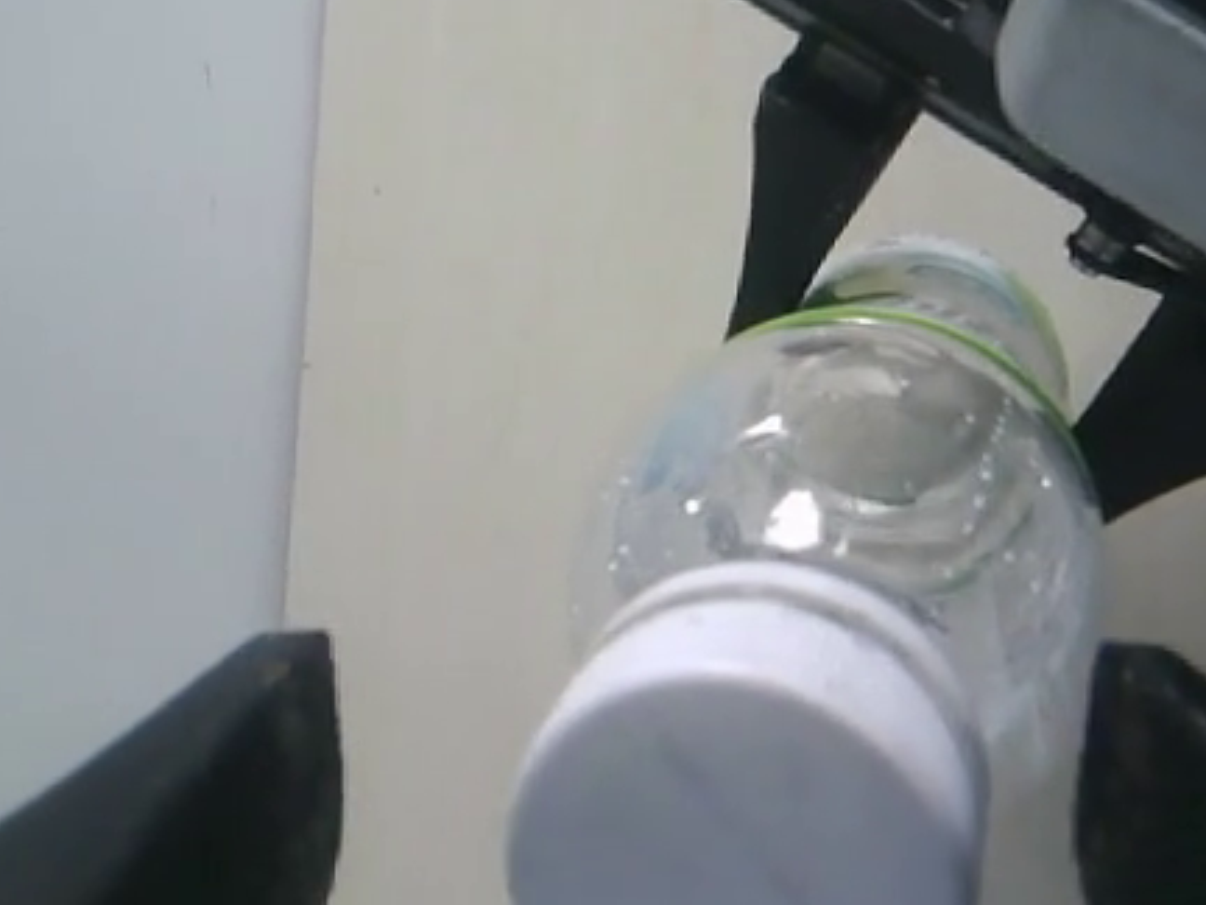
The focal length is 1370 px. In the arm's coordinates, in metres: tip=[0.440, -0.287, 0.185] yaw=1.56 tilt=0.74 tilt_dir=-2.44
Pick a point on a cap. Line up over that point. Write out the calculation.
Cap: at (743, 870)
Where the gripper would land: (727, 741)
Error right in the picture ≈ 0.010 m
Error up in the picture ≈ -0.008 m
Picture right, in the arm's axes = (cos(yaw), sin(yaw)) = (cos(1.56), sin(1.56)) = (0.011, 1.000)
Picture up, in the arm's axes = (-sin(yaw), cos(yaw)) = (-1.000, 0.011)
Move = error right · picture right + error up · picture up = 0.010 · (0.011, 1.000) + (-0.008) · (-1.000, 0.011) = (0.008, 0.010) m
Target = tip + move = (0.440, -0.287) + (0.008, 0.010) = (0.448, -0.277) m
Distance to move = √(0.008² + 0.010²) = 0.013 m
Already lined up (within 0.02 m)? 0.013 < 0.02, so yes
